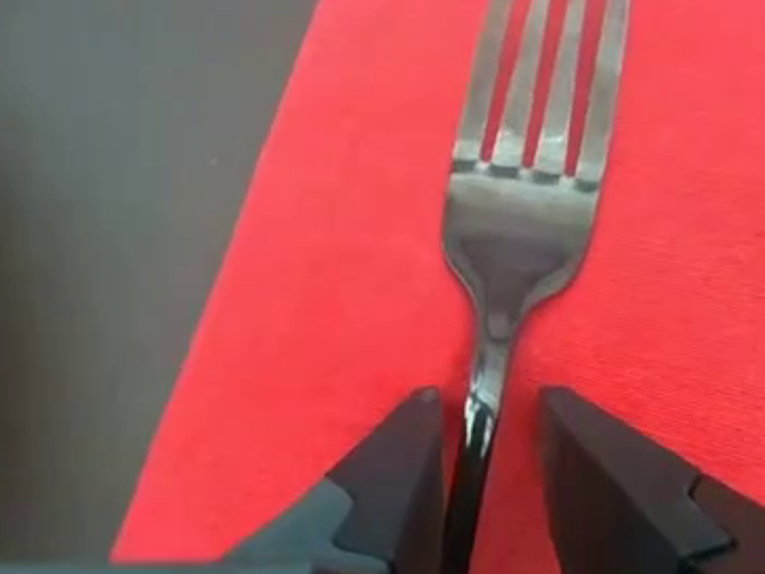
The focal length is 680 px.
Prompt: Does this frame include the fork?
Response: yep

